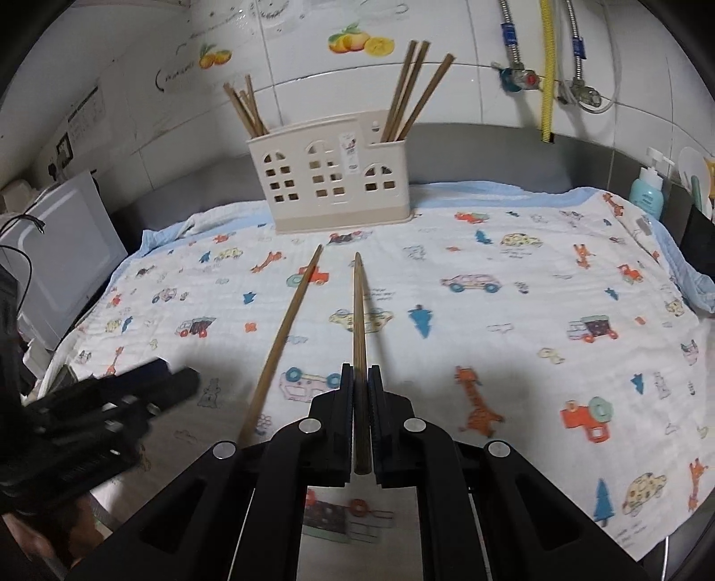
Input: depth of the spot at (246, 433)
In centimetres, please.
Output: Along the camera's viewing axis, the spot at (246, 433) is 16.0 cm out.
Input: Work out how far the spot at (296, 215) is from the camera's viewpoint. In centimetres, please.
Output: From the viewpoint of this photo, the spot at (296, 215) is 34.7 cm away.
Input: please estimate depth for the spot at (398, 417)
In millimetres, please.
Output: The spot at (398, 417) lies at roughly 85 mm from the camera.
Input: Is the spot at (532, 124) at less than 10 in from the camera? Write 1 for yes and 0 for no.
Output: 0
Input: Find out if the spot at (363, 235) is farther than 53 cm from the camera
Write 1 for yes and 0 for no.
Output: 0
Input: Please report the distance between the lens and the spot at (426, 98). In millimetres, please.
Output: From the lens, the spot at (426, 98) is about 218 mm away.
